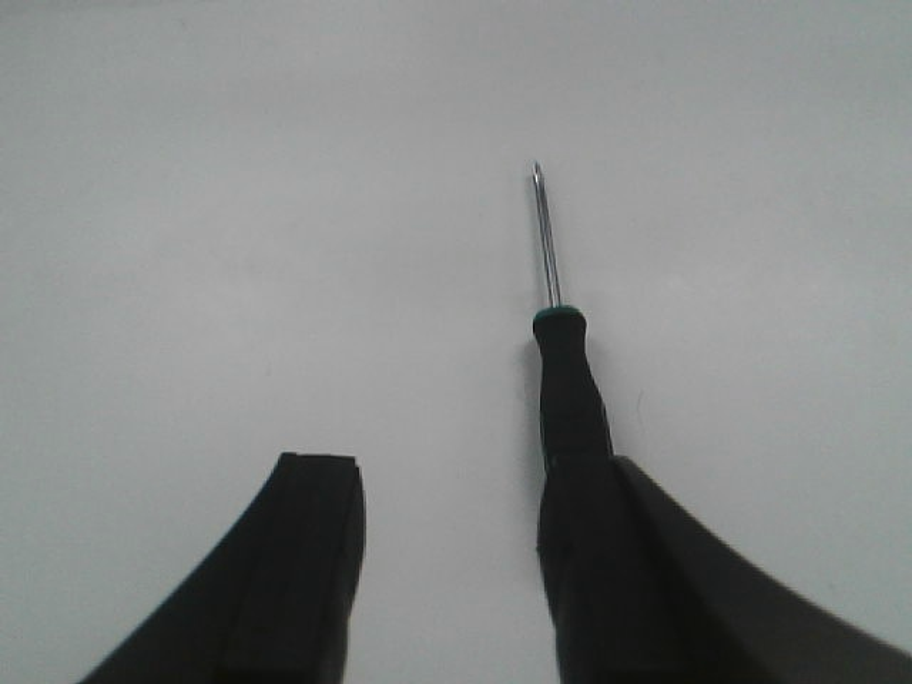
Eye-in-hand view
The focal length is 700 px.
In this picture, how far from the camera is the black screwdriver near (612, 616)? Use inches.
3.1 inches
